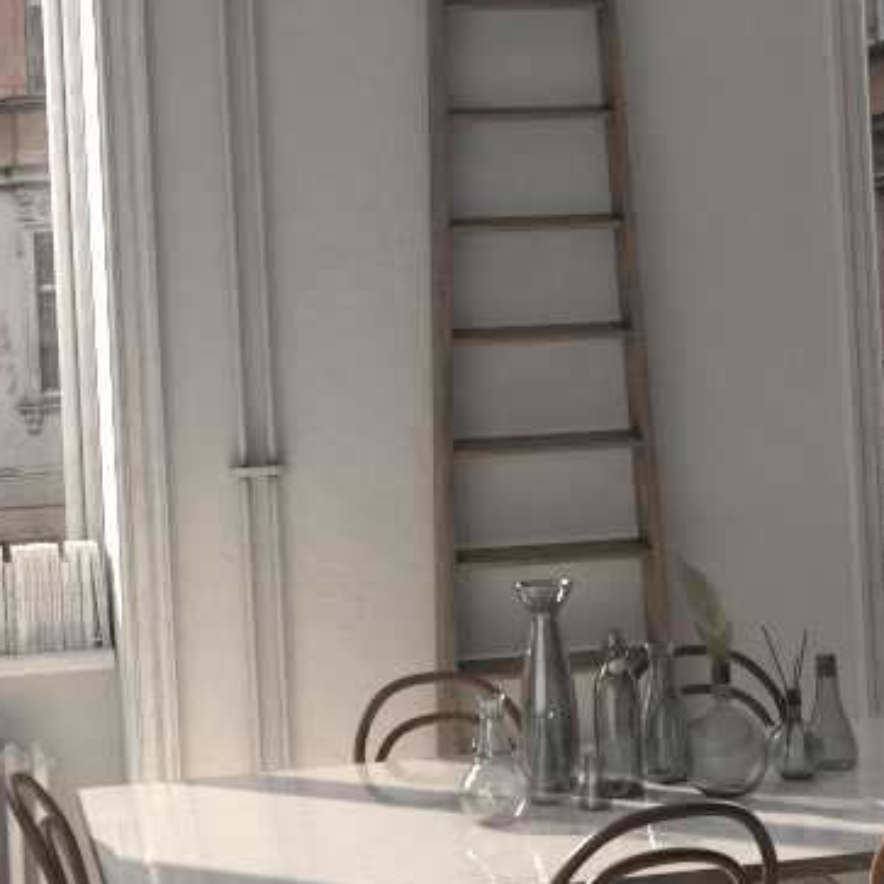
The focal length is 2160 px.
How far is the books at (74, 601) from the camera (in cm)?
520.0
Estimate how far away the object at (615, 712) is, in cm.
396.2
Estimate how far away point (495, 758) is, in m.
3.713
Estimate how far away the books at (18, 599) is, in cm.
514.2
